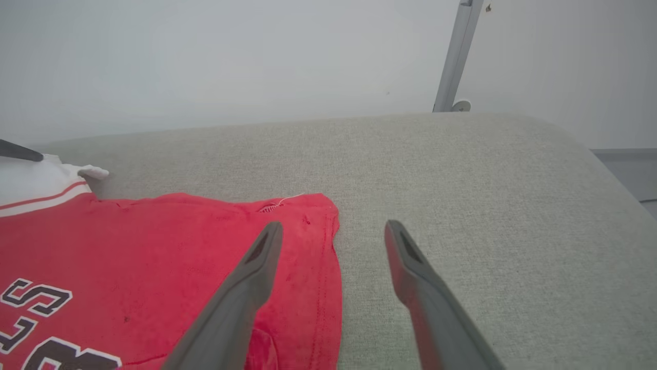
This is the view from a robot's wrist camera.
- Judging from the image, how far is the grey pole at (453, 56) from the surface at (343, 328), in cm?
= 57.7
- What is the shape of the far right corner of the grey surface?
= Rounded
- Where along the depth axis is the grey pole at (453, 56), counting from the camera, in cm?
= 53.5
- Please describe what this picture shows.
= Two dark gripper fingers are positioned above a grey surface on which a red garment with white and black lettering lies, with a pale wall behind.
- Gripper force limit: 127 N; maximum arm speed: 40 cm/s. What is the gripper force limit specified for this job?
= The gripper force limit is 127 N.
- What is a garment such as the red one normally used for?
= It is normally worn on the body as clothing.
